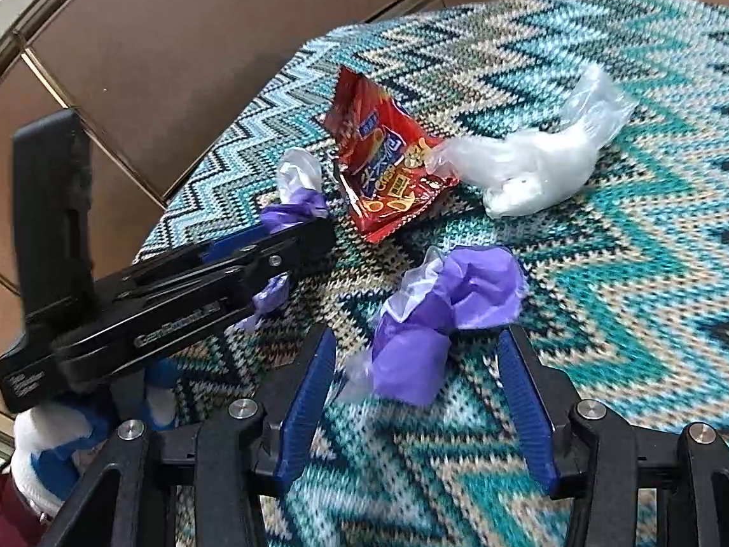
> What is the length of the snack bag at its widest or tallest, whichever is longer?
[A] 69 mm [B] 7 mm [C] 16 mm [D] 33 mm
[A]
